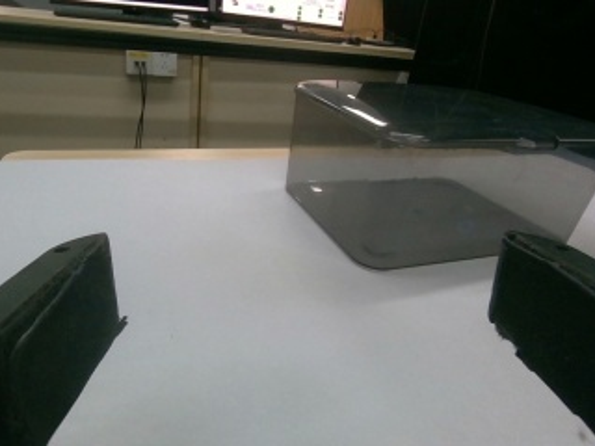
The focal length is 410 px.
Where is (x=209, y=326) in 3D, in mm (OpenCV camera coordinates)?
(-50, 58, 224)

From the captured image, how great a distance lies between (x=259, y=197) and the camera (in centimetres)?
38.5

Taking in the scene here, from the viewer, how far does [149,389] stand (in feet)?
0.596

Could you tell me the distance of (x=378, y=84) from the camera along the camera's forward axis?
400 millimetres

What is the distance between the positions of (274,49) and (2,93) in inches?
36.24

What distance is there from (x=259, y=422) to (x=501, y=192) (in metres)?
0.238

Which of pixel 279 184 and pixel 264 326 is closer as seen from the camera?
pixel 264 326

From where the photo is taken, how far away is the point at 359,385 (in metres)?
0.204

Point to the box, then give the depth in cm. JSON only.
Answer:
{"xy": [447, 177], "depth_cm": 27.9}

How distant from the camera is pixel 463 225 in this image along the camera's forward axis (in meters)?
0.310

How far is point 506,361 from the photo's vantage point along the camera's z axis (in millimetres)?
237

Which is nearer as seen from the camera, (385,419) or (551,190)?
(385,419)

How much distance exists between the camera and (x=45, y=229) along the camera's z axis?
28.3cm

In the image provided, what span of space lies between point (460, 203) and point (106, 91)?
4.408ft

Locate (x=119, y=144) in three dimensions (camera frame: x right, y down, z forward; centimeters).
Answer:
(-64.5, -28.7, 141.3)

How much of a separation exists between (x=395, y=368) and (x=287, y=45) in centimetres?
143.4

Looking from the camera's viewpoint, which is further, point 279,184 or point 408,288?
point 279,184

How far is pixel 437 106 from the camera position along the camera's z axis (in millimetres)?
337
